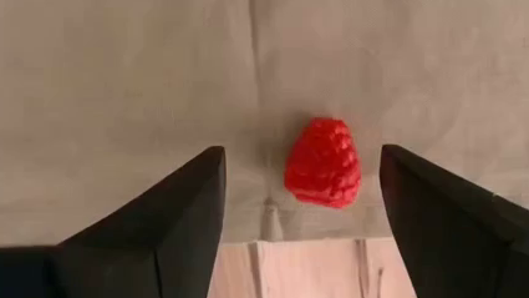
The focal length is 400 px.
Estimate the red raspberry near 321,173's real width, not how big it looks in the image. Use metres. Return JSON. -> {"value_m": 0.021}
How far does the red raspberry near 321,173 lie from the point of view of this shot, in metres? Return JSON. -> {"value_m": 0.120}
